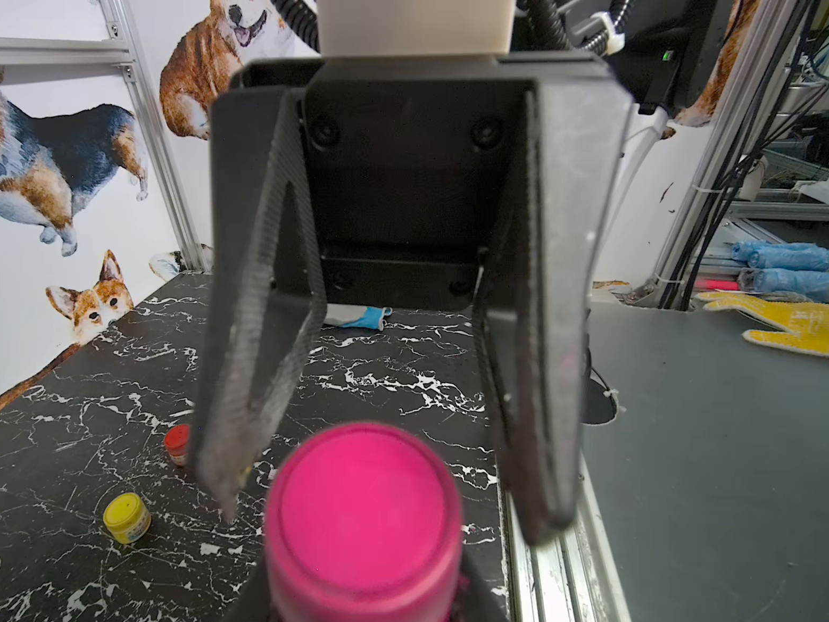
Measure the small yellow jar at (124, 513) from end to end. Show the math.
True size: about 4.4 cm
Edges: (114, 499), (141, 536)
Size in the image = sqrt((141 - 114)^2 + (536 - 499)^2) = 46 px
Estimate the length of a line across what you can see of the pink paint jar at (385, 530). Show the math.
True size: about 3.2 cm
Edges: (264, 530), (461, 530)
Size in the image = 461 - 264 = 197 px
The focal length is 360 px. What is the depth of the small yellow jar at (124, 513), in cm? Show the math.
Depth = focal length * true size / size in the image = 360 * 4.4 / 46 = 34.4 cm
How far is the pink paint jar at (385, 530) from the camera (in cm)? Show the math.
Depth = focal length * true size / size in the image = 360 * 3.2 / 197 = 5.8 cm
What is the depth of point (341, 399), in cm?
51.5
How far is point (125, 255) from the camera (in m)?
0.75
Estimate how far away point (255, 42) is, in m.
0.65
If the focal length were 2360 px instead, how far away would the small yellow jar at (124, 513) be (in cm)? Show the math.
Depth = focal length * true size / size in the image = 2360 * 4.4 / 46 = 225.7 cm
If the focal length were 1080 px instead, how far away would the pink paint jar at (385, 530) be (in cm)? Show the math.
Depth = focal length * true size / size in the image = 1080 * 3.2 / 197 = 17.5 cm
